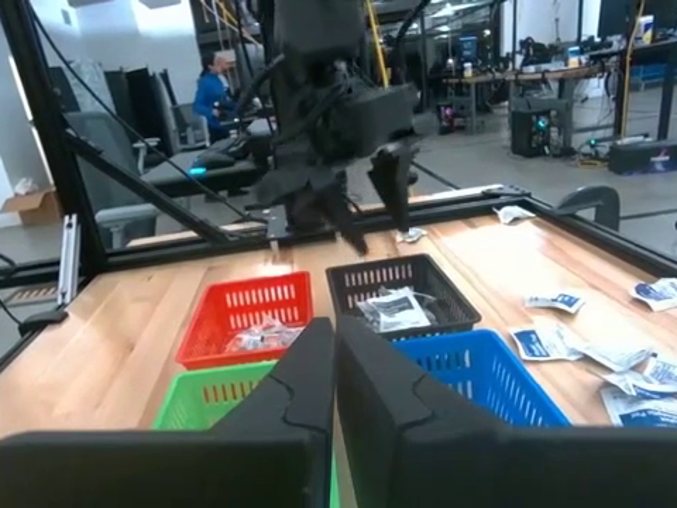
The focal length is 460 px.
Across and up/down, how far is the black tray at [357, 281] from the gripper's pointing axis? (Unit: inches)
2.2 inches right, 5.6 inches down.
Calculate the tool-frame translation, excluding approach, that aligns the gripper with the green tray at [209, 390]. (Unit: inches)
2.9 inches left, 6.2 inches down.
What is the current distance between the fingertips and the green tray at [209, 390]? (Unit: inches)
10.0 inches.
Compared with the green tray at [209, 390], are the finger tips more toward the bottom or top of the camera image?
Top.
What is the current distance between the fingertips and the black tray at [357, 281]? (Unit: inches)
15.1 inches.
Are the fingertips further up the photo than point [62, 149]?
No.
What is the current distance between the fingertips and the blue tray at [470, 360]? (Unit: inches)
10.2 inches.
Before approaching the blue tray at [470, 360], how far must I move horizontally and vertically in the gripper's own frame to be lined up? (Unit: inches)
4.6 inches right, 5.2 inches down.
